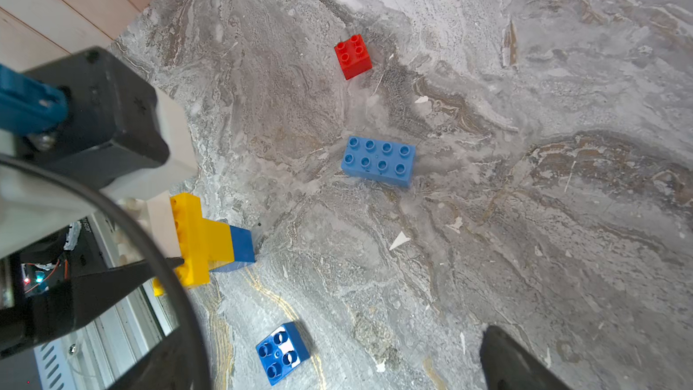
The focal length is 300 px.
> Suppose I rotate this shot 90° counterclockwise to make it portrait. Will the yellow block at pixel x=205, y=240 sit lower or higher in the frame than the red square?
lower
> To increase the gap between the long blue brick at pixel x=378, y=160 and the yellow block at pixel x=205, y=240 by moving only the long blue brick at pixel x=378, y=160, do I sweep it left or right in the image?
right
